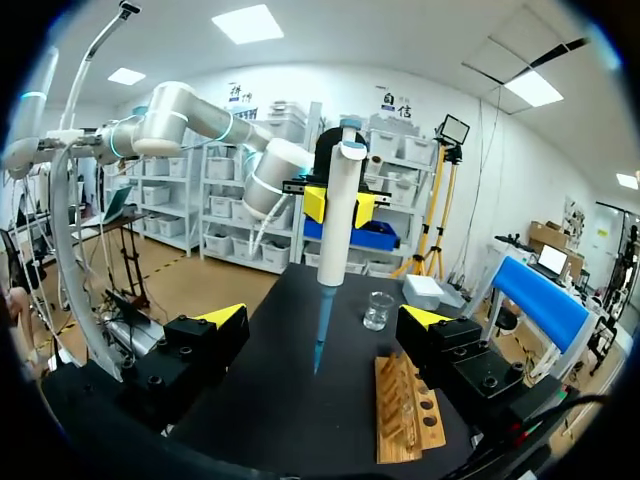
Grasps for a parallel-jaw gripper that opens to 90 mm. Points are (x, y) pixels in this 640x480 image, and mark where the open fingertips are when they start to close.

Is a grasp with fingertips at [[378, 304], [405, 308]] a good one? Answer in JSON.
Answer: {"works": false, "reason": "finger_hits_object"}

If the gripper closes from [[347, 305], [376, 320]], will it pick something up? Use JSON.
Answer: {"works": false, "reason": "slips"}

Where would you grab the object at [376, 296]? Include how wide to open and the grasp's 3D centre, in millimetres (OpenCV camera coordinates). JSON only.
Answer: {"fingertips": [[363, 303], [394, 312]], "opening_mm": 84, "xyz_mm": [139, 189, 499]}

